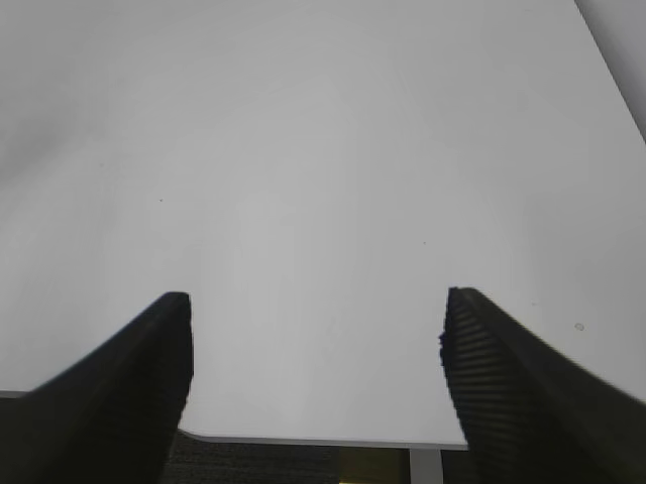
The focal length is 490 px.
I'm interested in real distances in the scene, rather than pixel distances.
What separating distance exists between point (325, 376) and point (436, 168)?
0.718 feet

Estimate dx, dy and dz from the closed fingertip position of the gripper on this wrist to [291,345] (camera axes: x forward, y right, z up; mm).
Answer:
(234, -23, -62)

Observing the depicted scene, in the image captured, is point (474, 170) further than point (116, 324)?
Yes

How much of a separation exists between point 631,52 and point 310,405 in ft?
1.718

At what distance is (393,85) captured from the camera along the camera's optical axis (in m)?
0.525

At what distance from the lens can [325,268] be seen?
1.289ft

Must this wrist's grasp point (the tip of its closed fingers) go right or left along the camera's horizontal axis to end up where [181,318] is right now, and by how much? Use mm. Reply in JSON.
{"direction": "left", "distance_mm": 31}

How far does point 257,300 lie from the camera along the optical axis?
0.376m

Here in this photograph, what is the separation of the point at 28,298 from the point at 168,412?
1.082 ft

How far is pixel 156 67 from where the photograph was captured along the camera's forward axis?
535 millimetres

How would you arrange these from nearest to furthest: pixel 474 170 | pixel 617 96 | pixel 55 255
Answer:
1. pixel 55 255
2. pixel 474 170
3. pixel 617 96

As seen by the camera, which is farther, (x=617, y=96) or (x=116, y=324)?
(x=617, y=96)

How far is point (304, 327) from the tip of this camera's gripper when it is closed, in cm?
24.8

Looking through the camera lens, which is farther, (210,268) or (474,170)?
(474,170)

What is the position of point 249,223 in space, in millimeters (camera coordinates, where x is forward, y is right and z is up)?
(418, -64, 0)

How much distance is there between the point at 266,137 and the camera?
477 mm

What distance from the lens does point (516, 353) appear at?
8.7cm

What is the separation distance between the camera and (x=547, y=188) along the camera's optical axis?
445mm

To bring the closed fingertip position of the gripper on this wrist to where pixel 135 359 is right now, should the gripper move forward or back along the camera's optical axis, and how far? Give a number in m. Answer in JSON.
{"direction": "back", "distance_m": 0.033}

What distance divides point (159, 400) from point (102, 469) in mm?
25

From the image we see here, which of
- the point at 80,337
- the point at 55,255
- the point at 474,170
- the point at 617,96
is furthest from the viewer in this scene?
the point at 617,96

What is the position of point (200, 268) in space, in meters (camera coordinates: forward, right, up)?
(0.391, -0.099, -0.036)

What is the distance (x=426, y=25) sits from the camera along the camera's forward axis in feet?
1.928

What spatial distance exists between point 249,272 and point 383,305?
10.7cm

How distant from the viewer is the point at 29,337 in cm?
35.6

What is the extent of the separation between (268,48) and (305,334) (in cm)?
34.3

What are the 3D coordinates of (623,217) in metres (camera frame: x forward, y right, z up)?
(0.428, 0.255, 0.005)
